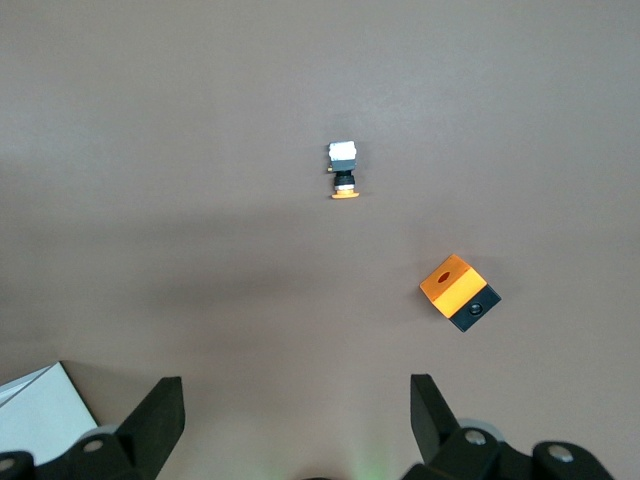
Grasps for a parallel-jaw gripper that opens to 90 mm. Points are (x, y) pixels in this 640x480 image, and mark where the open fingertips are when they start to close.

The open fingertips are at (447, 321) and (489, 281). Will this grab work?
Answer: Yes

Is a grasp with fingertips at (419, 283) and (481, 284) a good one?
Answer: No

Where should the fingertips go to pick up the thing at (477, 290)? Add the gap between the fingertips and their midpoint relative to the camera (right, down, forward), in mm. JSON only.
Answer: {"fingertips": [[429, 305], [489, 280]], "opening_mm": 90, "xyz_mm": [194, 73, 548]}

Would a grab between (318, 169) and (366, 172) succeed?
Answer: Yes

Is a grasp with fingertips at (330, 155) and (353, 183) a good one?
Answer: No

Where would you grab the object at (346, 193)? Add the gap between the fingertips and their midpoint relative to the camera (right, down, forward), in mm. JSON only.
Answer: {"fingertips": [[323, 171], [360, 168]], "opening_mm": 51, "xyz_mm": [28, -101, 545]}

